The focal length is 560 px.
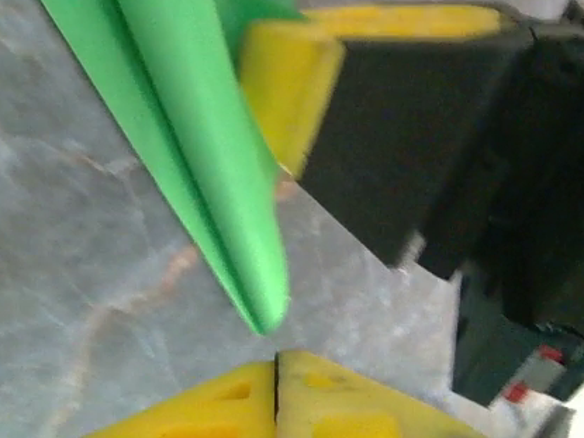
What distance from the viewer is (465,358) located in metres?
0.119

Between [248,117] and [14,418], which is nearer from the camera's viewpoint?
[14,418]

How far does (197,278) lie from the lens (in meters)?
0.145

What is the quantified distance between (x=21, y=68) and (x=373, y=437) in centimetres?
8.9

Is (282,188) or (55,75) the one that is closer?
(55,75)

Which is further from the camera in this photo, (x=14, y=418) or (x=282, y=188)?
(x=282, y=188)

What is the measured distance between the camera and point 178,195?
5.24 inches

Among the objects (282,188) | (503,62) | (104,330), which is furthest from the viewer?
(282,188)

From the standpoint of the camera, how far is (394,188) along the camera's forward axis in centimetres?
12.4

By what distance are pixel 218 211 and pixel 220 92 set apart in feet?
0.099

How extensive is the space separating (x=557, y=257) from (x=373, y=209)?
0.040 m

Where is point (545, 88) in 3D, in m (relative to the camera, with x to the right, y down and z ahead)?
(0.051, -0.026, 0.110)

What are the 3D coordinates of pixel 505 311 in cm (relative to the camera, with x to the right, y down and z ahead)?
(4.1, 1.8, 10.7)

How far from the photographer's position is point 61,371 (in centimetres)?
11.9

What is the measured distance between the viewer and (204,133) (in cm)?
12.4

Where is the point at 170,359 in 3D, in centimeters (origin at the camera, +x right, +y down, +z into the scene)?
(-3.1, 3.5, 14.2)

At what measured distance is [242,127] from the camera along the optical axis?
0.132 m

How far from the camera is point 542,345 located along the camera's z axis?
10.6 cm

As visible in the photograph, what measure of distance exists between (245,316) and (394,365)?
0.103m

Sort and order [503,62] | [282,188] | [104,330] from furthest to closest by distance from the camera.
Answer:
[282,188] > [104,330] > [503,62]

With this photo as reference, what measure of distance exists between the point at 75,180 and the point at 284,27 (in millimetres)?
59

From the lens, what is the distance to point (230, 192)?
0.133 metres

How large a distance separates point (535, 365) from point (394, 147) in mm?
52
